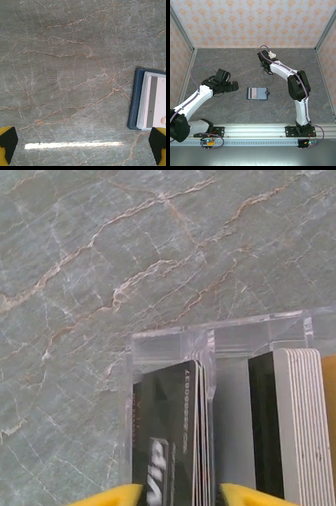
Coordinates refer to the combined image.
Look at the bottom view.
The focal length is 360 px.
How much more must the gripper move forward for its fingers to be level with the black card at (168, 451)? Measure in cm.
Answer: Around 3.8 cm.
